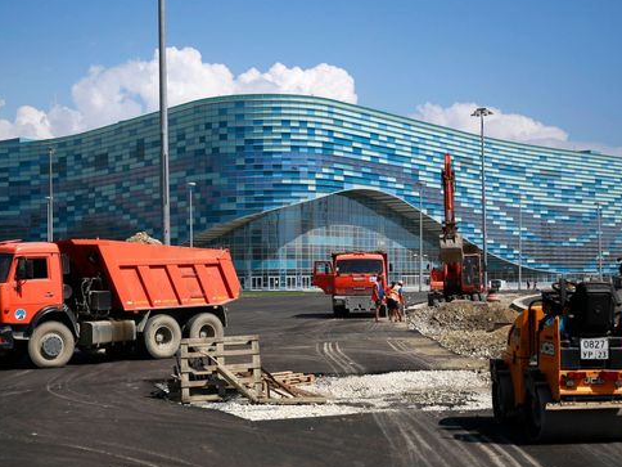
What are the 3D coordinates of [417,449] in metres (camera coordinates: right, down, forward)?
(1.21, 2.46, 8.61)

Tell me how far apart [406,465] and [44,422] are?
5517mm

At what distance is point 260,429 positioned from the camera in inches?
393

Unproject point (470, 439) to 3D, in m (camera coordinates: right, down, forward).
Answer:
(1.93, 2.48, 9.10)

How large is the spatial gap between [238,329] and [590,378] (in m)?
21.0

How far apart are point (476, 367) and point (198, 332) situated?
760 centimetres

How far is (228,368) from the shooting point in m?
13.1

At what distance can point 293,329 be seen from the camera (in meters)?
28.0

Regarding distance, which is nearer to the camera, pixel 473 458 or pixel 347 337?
pixel 473 458

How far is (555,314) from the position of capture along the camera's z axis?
8.81m

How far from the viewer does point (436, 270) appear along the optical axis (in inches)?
1795

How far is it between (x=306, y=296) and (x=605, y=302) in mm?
63838

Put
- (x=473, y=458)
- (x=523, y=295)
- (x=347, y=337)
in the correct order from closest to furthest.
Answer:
(x=473, y=458) → (x=347, y=337) → (x=523, y=295)

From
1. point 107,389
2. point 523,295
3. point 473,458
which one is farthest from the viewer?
point 523,295

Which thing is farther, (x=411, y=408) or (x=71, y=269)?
(x=71, y=269)

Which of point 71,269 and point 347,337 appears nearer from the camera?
point 71,269

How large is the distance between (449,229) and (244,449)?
2973 centimetres

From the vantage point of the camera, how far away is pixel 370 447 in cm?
876

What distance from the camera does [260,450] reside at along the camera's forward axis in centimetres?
867

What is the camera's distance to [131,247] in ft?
62.1

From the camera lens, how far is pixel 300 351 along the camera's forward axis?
20100 mm

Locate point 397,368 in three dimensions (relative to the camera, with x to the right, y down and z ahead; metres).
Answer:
(1.84, 2.87, 16.07)

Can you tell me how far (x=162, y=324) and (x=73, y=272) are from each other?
254 cm
